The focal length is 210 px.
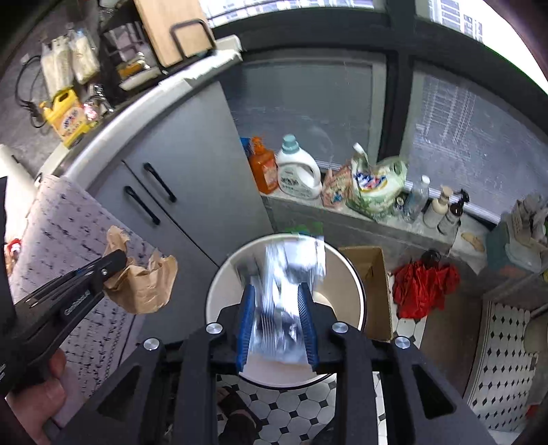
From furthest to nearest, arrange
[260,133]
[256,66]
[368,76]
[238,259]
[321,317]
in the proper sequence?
1. [260,133]
2. [256,66]
3. [368,76]
4. [238,259]
5. [321,317]

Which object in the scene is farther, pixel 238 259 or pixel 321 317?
pixel 238 259

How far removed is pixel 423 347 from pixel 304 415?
2.053 ft

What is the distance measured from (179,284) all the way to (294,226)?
572mm

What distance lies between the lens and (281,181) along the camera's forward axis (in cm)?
77.3

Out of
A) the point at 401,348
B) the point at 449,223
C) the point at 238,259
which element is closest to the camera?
the point at 401,348

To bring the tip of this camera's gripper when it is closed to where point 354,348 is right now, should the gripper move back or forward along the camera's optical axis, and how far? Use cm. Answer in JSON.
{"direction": "back", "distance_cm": 6.7}

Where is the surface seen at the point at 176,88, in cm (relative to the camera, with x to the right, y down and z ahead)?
(-20.3, -30.6, 32.8)

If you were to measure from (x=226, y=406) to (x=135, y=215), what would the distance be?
0.883 metres

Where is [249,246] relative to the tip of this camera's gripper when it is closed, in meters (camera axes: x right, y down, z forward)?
(-0.042, -0.017, 0.219)

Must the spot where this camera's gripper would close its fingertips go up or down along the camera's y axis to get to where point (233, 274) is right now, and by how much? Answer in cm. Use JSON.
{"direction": "down", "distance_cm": 3.1}

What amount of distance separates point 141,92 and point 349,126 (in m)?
0.636

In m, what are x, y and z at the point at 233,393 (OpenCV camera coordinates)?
(-0.187, 0.732, 0.758)

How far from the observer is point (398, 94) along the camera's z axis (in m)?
0.383

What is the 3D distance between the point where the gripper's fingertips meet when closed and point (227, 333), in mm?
56

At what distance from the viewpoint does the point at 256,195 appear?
802 millimetres

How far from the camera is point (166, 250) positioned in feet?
1.522

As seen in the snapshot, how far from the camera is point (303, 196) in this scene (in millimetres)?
780

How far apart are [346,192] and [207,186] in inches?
18.02

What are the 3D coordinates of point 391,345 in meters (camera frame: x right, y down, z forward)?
(0.044, 0.041, 0.062)

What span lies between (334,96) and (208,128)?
37.2 cm

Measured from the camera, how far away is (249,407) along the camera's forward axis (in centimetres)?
72.6

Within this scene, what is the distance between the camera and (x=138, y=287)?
150 millimetres

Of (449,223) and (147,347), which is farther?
(449,223)

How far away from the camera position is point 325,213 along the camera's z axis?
782 mm

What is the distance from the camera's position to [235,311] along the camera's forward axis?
92mm

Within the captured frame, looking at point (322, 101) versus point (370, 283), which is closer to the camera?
point (322, 101)
